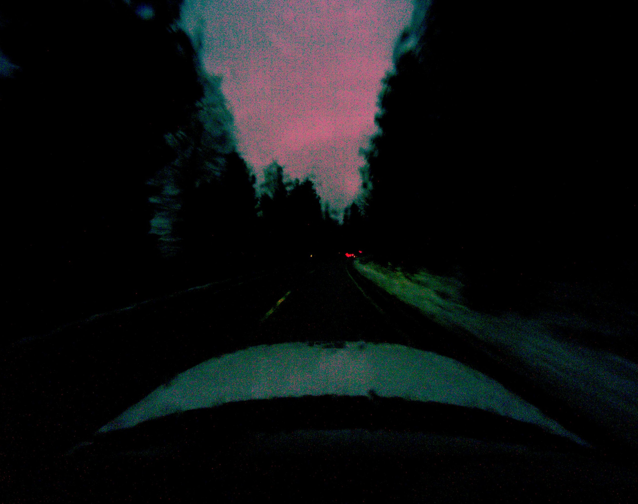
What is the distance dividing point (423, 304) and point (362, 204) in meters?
32.6

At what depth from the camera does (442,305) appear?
666cm

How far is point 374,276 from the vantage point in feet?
46.6

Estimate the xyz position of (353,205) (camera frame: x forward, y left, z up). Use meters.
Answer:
(38.66, -4.83, 7.18)

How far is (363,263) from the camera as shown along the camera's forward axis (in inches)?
1103

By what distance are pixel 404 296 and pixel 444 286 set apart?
225 centimetres

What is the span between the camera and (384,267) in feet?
57.6

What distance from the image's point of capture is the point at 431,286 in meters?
9.48

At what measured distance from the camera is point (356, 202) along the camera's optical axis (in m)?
37.7

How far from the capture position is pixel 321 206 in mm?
78402

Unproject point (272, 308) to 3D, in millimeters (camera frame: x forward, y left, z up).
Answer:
(6451, 1391, -1540)

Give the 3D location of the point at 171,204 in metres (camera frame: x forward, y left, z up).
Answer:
(15.94, 10.12, 3.01)

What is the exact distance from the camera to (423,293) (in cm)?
877

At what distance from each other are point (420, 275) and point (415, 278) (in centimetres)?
36

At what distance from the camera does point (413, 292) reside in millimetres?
8822
